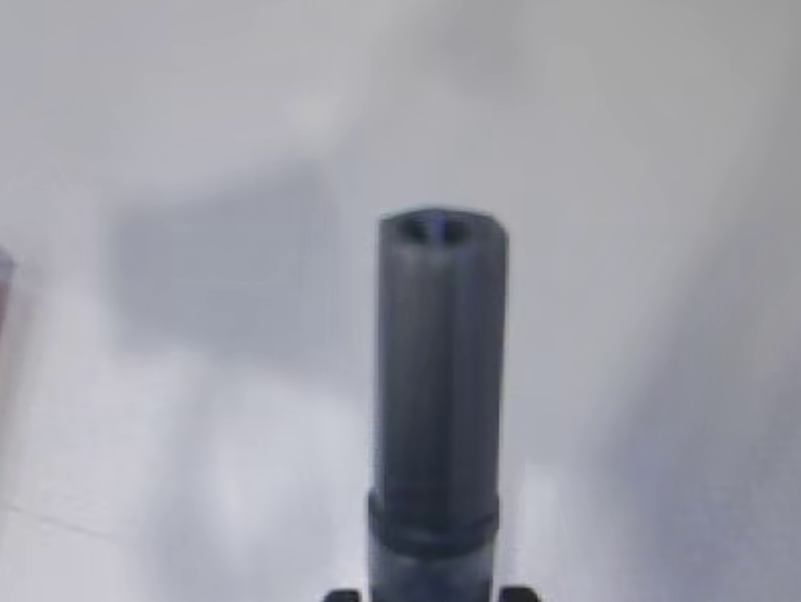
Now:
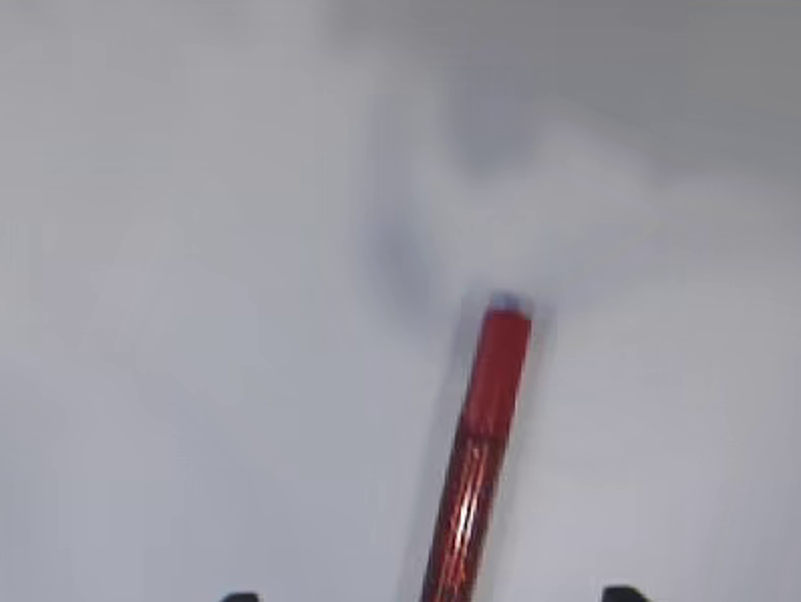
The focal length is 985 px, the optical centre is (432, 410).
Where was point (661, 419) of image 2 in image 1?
[202, 477]
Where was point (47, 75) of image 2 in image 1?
out of view
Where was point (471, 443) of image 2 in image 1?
out of view
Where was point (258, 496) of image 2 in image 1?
out of view
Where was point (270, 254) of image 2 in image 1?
out of view
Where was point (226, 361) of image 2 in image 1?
out of view
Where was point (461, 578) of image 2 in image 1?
out of view
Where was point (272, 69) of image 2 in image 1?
out of view
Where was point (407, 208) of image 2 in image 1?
out of view
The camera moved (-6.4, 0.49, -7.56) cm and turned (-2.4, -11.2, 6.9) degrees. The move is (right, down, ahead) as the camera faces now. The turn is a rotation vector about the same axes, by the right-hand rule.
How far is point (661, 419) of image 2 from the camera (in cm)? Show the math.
Match in image 1: (202, 477)
Lens distortion: small
With the camera's turn undone = (202, 477) rotated by (2.4, 11.2, -6.9) degrees = (405, 449)
Parallax in x = 405 - 661 = -256 px
Pixels from centre = 405 - 432 = -27 px
Depth = (focal length × move right - pixels from centre × move ahead) / parallax = (985 × (-6.4) - (-27) × (-7.56)) / (-256) = (-6304 - 204.12) / (-256) = -6508.12 / (-256) = 25.4 cm
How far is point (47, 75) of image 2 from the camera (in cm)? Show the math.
Match in image 1: out of view, so can't triangulate
Estimated depth ≈ 26.7 cm
